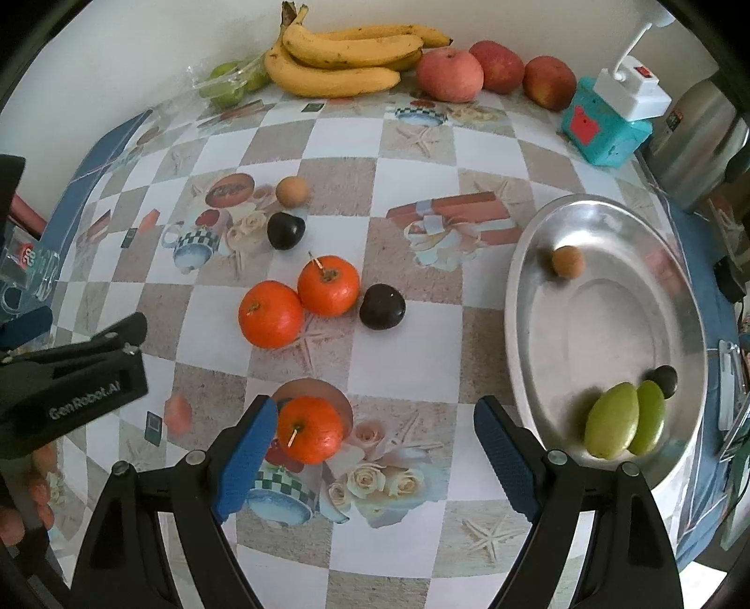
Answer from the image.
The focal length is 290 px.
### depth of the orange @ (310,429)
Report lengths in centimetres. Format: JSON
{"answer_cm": 13.8}

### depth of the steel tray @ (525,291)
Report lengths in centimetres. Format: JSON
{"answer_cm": 16.9}

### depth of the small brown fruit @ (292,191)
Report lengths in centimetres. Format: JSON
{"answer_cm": 19.1}

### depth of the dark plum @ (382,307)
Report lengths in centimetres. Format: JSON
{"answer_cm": 16.3}

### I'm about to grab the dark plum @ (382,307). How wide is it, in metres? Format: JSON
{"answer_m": 0.026}

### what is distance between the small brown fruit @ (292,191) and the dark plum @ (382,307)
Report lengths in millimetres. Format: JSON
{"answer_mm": 114}

